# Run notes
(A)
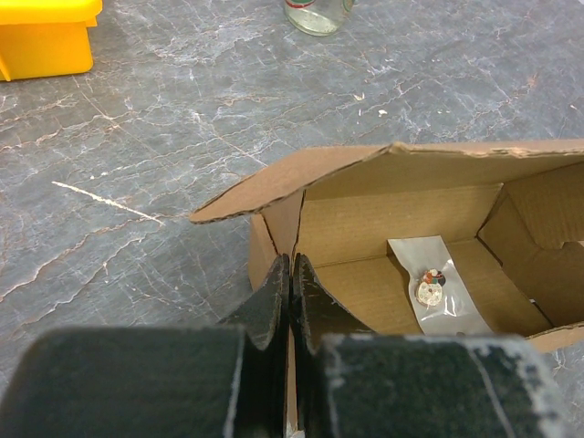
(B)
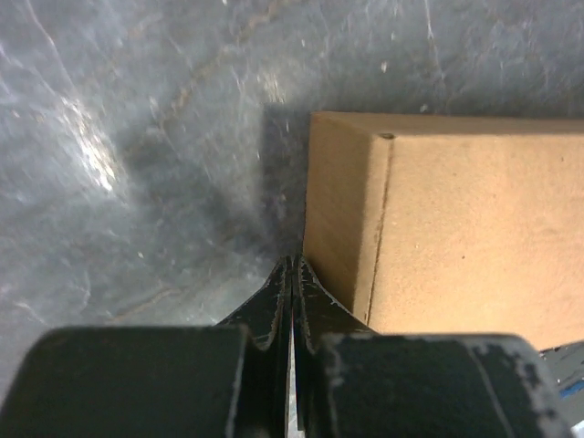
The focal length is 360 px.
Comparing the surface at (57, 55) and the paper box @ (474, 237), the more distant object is the paper box @ (474, 237).
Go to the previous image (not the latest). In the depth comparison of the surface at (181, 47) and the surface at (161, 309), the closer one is the surface at (161, 309).
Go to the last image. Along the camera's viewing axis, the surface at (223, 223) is 13.9cm out.
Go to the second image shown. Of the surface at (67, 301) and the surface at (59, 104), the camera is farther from the surface at (67, 301).
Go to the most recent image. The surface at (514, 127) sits 13.4cm from the camera.
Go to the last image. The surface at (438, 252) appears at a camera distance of 11.9cm.
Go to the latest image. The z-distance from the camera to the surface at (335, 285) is 12.6cm.
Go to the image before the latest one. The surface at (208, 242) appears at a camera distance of 21.9cm.
